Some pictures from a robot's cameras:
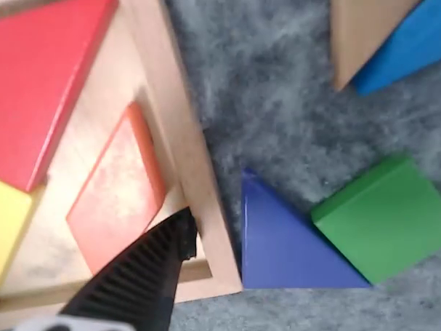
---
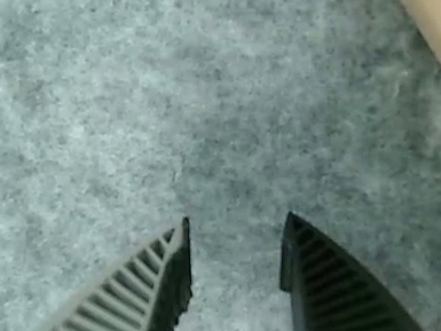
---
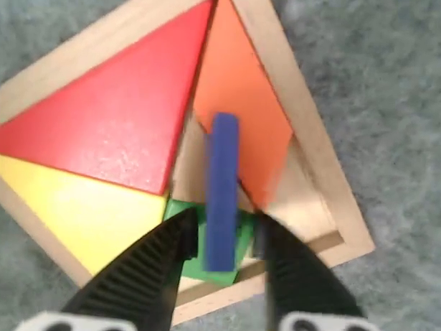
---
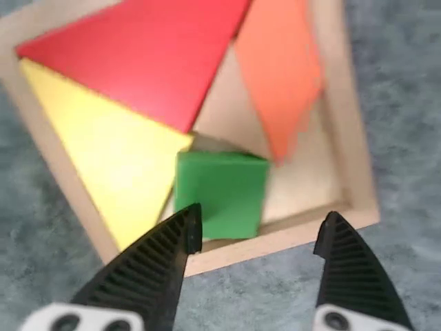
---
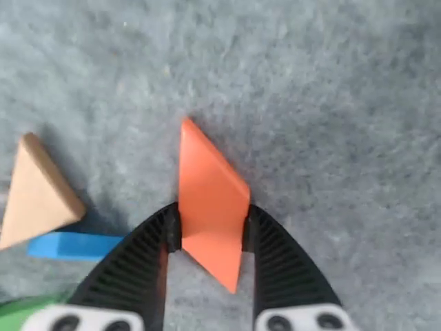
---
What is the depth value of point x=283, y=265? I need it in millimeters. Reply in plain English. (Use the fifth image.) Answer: Roughly 92 mm.
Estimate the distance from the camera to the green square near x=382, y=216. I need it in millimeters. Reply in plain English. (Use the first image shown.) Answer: It's roughly 106 mm from the lens.
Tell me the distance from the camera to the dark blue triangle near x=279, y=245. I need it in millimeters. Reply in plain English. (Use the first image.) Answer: 113 mm, roughly.
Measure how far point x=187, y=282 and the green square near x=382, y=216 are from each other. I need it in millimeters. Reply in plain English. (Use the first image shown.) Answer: Around 72 mm, point to point.
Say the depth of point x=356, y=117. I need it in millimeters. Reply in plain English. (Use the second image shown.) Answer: It's about 119 mm away.
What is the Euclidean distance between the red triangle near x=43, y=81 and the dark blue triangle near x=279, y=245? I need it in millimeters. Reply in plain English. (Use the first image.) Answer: Approximately 89 mm.
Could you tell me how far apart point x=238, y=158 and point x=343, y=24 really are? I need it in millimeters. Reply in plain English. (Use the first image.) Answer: Looks like 47 mm.
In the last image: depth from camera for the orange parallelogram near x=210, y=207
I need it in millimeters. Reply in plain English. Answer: Somewhere near 113 mm.
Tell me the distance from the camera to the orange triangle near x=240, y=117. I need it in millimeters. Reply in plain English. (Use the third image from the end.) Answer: That's 105 mm.
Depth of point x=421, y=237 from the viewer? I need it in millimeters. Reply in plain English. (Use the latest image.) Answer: Estimated at 126 mm.
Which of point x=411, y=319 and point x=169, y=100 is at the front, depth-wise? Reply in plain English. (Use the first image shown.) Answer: Point x=169, y=100, it seems.
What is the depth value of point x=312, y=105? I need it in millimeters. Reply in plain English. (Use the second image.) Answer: It's 120 mm away.
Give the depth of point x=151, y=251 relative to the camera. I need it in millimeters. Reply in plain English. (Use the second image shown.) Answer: 109 mm or so.
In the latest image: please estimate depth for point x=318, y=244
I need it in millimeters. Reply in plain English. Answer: Depth: 127 mm.
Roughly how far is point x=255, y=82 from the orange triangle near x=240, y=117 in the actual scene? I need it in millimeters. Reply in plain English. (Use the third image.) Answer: Approximately 12 mm.
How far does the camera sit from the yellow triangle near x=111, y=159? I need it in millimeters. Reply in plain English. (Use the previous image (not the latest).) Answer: That's 128 mm.
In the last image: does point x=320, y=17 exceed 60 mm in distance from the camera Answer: yes
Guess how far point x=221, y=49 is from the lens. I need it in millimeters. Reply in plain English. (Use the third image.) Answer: The camera is 96 mm from point x=221, y=49.
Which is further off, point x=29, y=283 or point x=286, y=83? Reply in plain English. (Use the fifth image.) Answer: point x=29, y=283
